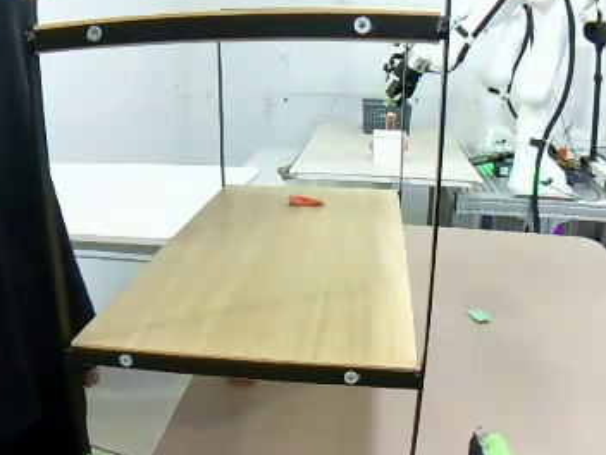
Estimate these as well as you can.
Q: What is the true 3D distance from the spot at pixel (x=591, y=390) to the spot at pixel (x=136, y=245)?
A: Roughly 76.6 centimeters in a straight line.
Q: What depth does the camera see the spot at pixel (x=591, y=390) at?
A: Somewhere near 59.0 centimeters.
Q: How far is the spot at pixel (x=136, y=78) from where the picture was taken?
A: 298.5 centimeters or so.
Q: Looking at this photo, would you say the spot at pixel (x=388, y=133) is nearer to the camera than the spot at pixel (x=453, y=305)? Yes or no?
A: No
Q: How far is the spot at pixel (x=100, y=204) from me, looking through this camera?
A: 125.9 centimeters from the camera.
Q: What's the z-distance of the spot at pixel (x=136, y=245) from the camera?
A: I'd say 105.8 centimeters.
